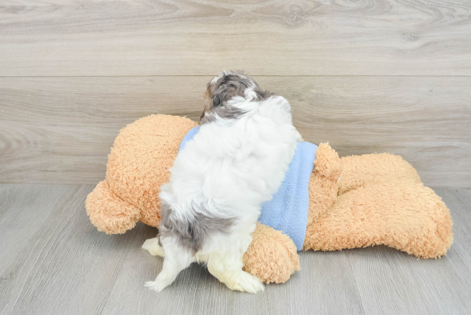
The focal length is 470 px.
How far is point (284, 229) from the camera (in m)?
0.620
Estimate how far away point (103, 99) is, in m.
0.774
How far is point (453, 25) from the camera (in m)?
0.705
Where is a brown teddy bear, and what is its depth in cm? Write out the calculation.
Pixel: (330, 215)
Edge pixels: (105, 178), (452, 224)
Span in pixels = √((452 − 105)² + (224 − 178)²) = 350 px
Physical span ≈ 48.6 cm
Depth = focal length × physical span ÷ span in pixels = 470 × 48.6 ÷ 350 = 65.3 cm
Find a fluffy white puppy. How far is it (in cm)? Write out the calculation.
Pixel: (225, 182)
Edge pixels: (159, 290), (257, 86)
Span in pixels = √((257 − 159)² + (290 − 86)²) = 226 px
Physical span ≈ 27.5 cm
Depth = focal length × physical span ÷ span in pixels = 470 × 27.5 ÷ 226 = 57.2 cm
